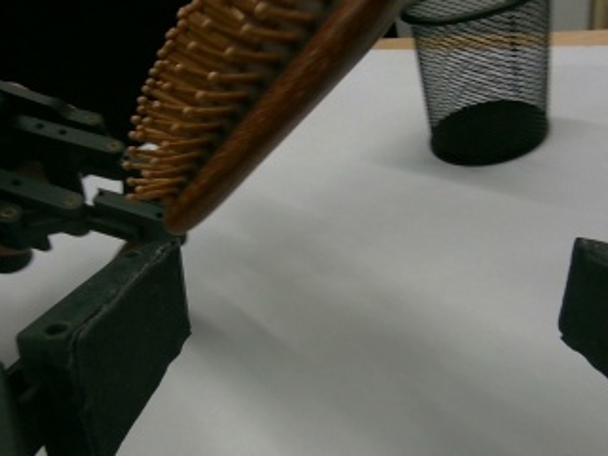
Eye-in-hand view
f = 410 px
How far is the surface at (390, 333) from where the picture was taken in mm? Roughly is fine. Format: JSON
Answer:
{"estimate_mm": 191}
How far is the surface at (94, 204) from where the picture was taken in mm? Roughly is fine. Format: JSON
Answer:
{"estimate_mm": 182}
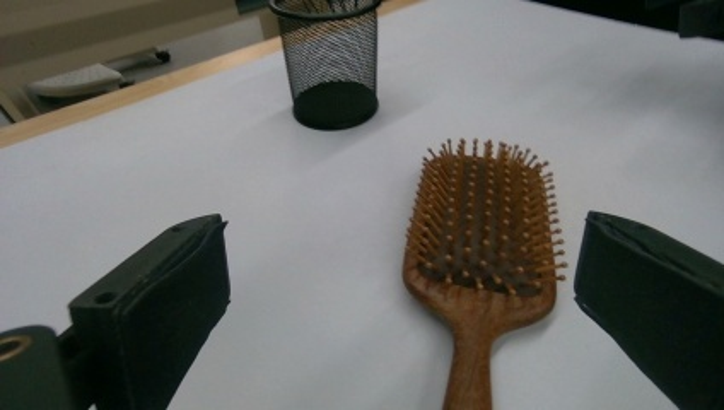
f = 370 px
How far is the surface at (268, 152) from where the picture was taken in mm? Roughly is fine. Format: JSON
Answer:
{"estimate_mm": 313}
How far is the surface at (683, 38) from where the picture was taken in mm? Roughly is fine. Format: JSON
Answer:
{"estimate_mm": 262}
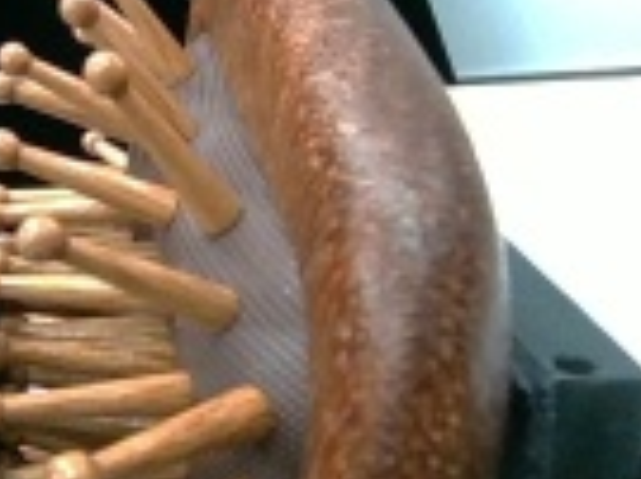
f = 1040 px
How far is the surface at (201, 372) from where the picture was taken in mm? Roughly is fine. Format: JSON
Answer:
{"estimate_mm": 87}
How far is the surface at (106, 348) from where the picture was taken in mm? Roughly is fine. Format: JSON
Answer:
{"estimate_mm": 89}
